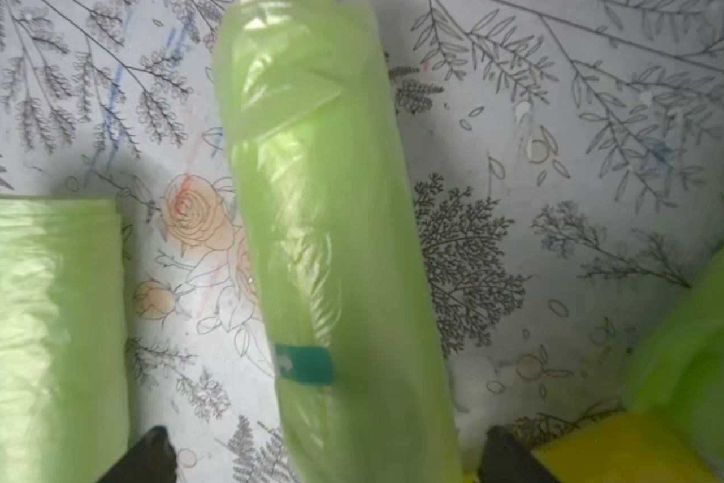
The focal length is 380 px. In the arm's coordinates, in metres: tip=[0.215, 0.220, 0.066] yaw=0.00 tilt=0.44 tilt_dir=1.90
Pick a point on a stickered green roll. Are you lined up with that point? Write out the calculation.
Stickered green roll: at (318, 220)
Where the gripper would land: (334, 425)
Gap right in the picture ~ -0.004 m
Gap up in the picture ~ 0.053 m
Picture right, in the arm's axes = (cos(yaw), sin(yaw)) = (cos(0.00), sin(0.00)) = (1.000, 0.000)
Picture up, in the arm's axes = (-sin(yaw), cos(yaw)) = (0.000, 1.000)
Move = gap right * picture right + gap up * picture up = -0.004 * (1.000, 0.000) + 0.053 * (0.000, 1.000) = (-0.004, 0.053) m
Target = tip + move = (0.215, 0.220) + (-0.004, 0.053) = (0.211, 0.273) m
Length of the move = sqrt((-0.004)**2 + 0.053**2) = 0.053 m
Lined up (within 0.02 m)? 0.053 >= 0.02, so no
